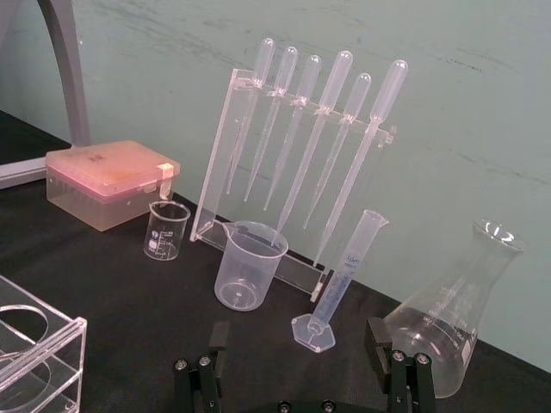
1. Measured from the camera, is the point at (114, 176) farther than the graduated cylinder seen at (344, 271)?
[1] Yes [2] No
1
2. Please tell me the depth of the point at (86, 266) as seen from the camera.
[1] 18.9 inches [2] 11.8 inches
2
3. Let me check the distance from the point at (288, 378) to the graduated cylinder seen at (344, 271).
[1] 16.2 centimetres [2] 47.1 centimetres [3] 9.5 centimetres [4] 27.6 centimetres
3
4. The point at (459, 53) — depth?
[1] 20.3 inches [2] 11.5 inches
1
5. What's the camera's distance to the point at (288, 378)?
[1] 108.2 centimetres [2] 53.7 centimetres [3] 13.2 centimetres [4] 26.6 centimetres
4
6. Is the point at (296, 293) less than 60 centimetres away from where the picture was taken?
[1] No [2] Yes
2
